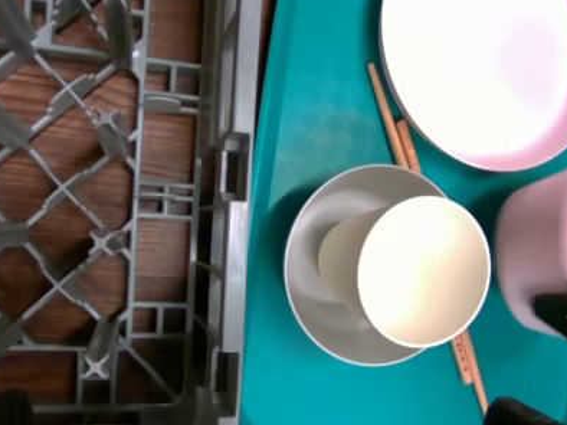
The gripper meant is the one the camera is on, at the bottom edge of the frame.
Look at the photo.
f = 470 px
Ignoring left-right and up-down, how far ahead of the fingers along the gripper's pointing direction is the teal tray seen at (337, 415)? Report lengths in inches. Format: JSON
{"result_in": 6.7}

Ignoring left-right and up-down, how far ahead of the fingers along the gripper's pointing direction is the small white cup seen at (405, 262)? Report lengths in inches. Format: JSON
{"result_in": 5.5}

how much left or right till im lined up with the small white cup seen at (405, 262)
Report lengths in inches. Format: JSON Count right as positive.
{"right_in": 2.9}

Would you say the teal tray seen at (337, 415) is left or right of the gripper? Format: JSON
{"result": "right"}

